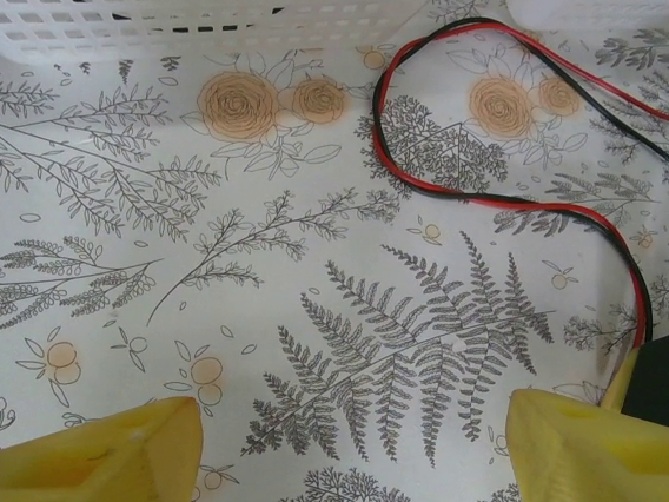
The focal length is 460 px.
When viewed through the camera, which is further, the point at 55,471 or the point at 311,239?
the point at 311,239

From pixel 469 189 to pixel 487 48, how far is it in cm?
9.4

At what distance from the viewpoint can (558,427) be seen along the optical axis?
0.239 ft

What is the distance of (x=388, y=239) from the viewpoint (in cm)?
22.7

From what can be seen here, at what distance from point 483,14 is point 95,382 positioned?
28.7cm

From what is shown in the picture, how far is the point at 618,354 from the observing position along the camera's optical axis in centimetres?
23.2

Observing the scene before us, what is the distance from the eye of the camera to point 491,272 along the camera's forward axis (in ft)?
0.761

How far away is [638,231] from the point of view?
25.5cm

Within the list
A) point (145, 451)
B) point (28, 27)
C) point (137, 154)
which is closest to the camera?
point (145, 451)

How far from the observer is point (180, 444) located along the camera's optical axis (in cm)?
8.6

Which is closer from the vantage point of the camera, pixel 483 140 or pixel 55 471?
pixel 55 471

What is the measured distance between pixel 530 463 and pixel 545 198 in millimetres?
197

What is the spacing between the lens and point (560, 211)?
24.9 centimetres

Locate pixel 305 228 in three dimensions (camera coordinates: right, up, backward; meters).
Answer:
(-0.014, 0.011, -0.221)

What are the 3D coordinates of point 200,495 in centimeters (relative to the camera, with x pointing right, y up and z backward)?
(-5.3, -9.8, -18.4)

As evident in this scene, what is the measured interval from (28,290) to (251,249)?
0.305 feet

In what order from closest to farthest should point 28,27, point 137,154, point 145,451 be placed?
1. point 145,451
2. point 28,27
3. point 137,154

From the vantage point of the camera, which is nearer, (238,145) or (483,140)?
(238,145)

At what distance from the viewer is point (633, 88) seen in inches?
11.14

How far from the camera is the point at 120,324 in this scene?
0.641 ft

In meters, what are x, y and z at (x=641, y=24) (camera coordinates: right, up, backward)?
(0.191, 0.142, -0.278)

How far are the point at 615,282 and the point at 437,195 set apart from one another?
0.109m

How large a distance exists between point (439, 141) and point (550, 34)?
0.115 m
